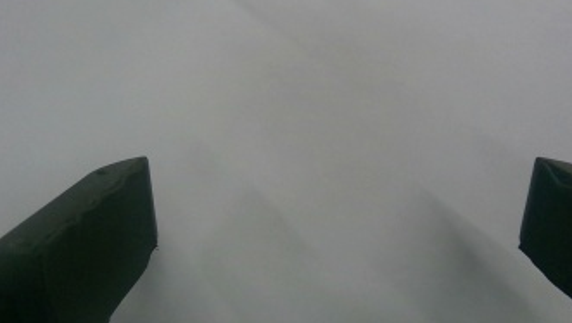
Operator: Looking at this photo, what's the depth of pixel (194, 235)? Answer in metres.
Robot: roughly 0.114 metres
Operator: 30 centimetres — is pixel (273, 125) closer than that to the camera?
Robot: yes
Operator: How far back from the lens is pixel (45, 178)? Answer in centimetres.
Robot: roughly 12.3 centimetres
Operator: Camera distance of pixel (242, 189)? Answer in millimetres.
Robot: roughly 120 millimetres
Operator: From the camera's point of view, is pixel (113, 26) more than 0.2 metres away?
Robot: no
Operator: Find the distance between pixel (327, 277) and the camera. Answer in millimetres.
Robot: roughly 108 millimetres
